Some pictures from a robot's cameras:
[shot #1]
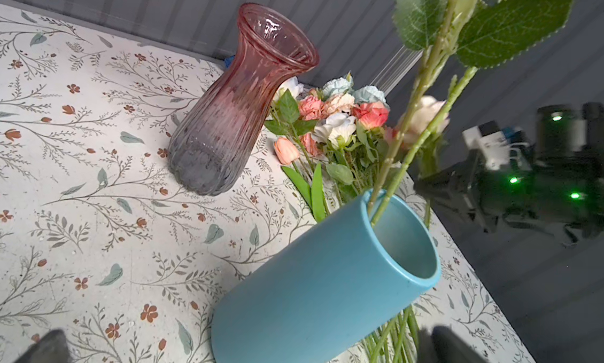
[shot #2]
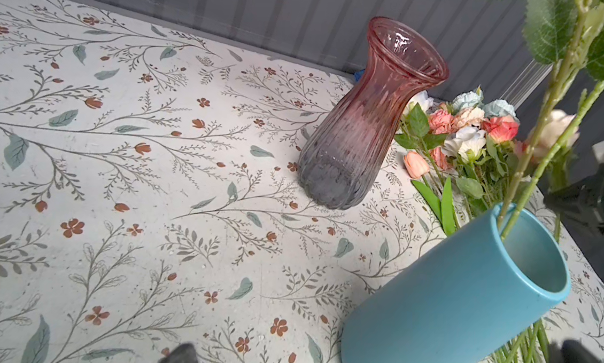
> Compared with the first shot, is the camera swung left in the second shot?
yes
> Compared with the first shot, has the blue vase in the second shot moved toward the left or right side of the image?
right
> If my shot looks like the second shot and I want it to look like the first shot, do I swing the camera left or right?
right
